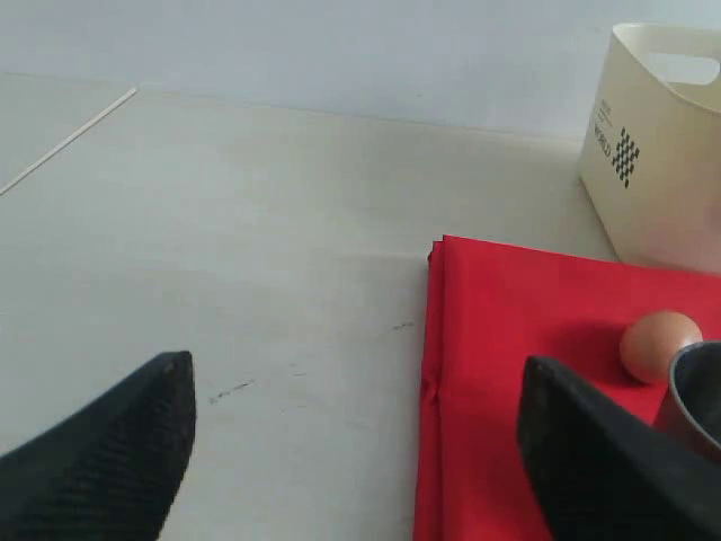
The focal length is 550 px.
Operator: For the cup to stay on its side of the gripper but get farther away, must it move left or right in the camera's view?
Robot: Right
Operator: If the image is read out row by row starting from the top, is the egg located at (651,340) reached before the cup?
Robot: Yes
